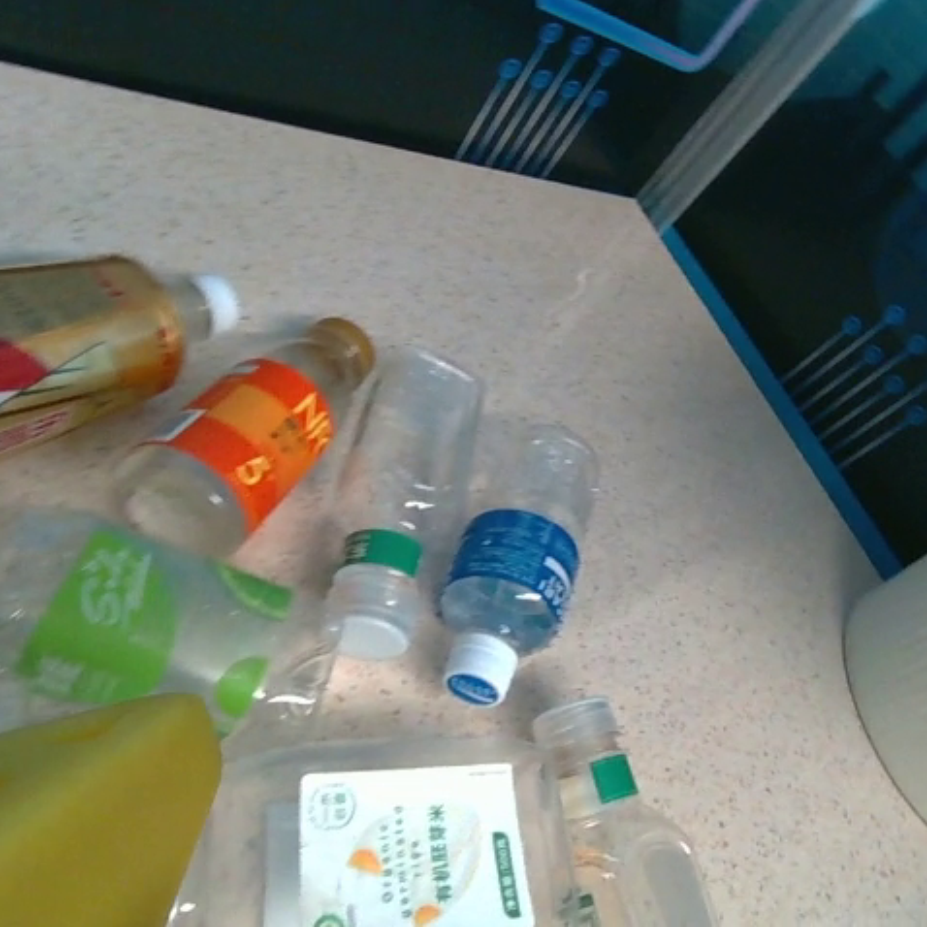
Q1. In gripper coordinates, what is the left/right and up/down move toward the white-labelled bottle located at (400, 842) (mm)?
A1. Left 67 millimeters / down 172 millimeters

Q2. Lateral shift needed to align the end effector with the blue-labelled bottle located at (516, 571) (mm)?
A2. Left 34 millimeters

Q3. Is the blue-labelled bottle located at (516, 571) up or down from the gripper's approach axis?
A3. Down

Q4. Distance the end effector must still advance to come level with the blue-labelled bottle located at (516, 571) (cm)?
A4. About 22.8 centimeters

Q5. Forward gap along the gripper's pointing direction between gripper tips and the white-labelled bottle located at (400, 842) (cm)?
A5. About 10.9 centimeters

